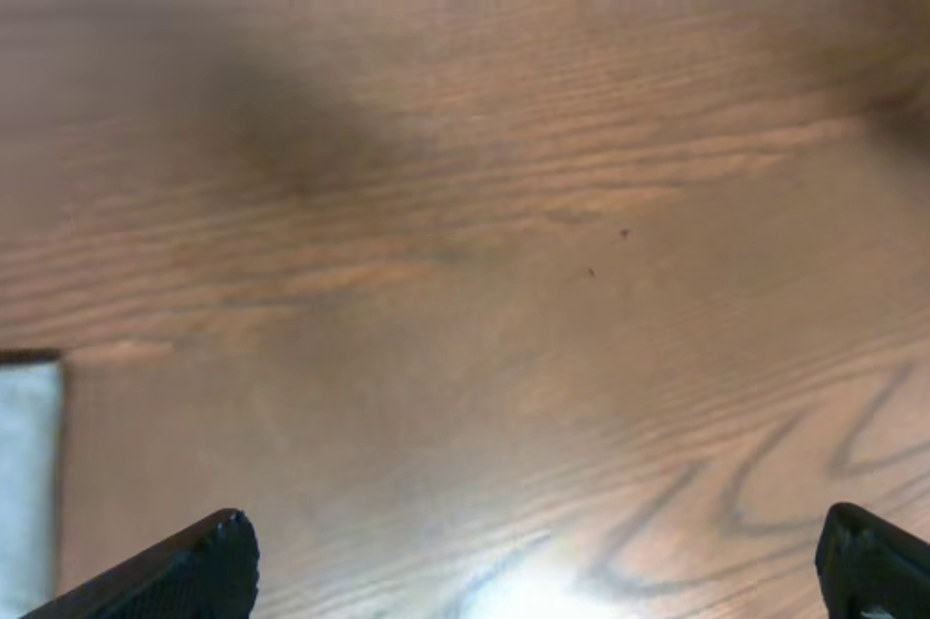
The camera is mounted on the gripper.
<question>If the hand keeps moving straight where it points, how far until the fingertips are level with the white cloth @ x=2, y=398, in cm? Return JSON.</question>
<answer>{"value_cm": 17.1}</answer>
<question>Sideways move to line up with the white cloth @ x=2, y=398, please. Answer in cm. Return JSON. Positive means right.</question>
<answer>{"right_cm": -25.8}</answer>
